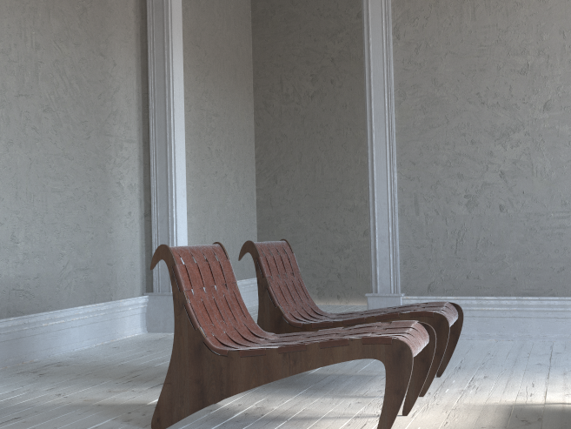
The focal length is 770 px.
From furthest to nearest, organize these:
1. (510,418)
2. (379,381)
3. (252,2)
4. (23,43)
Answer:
(252,2)
(23,43)
(379,381)
(510,418)

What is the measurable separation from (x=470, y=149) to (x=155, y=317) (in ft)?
8.82

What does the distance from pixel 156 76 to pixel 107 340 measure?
209 cm

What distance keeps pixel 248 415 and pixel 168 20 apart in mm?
3774

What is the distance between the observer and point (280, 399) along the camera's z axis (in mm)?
3447

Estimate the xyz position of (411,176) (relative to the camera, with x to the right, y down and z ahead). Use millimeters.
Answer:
(872, -265, 5372)

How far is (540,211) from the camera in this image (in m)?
5.08

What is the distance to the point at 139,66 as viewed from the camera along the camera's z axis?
6088 millimetres

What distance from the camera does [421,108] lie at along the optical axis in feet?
17.6

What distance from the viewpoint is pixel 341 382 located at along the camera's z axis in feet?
12.6

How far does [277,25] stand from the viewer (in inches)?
324

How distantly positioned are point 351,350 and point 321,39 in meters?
5.86

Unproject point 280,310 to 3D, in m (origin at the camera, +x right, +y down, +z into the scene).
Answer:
(-0.03, 0.46, 3.69)

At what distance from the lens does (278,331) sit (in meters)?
3.69

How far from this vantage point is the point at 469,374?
3958 mm

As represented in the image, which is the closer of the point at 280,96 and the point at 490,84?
the point at 490,84

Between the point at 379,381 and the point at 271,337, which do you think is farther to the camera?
the point at 379,381

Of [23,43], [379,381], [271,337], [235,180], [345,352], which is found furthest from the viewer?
[235,180]

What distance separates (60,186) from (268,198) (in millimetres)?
3447

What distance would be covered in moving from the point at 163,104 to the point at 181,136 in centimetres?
28

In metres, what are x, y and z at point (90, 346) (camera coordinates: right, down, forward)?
(-1.34, 0.91, 5.27)

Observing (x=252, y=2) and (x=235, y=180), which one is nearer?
(x=235, y=180)

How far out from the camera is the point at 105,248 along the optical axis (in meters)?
5.55
